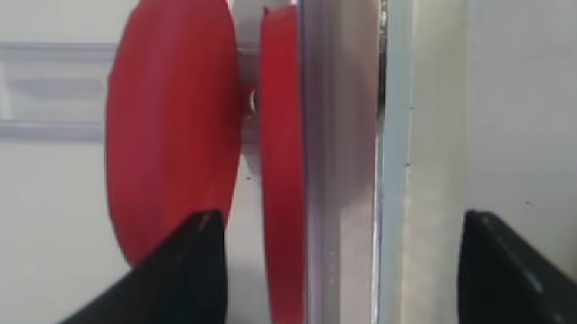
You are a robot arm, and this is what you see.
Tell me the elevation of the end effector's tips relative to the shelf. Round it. 3 in.
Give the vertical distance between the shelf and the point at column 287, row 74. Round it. 3 in.
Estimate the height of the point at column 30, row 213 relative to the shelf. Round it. 0 in.
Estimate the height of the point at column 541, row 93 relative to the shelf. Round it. 0 in.
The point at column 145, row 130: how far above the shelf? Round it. 3 in.
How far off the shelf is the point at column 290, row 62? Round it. 3 in.
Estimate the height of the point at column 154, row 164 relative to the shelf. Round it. 3 in.
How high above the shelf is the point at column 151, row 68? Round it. 3 in.
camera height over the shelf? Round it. 8 in.
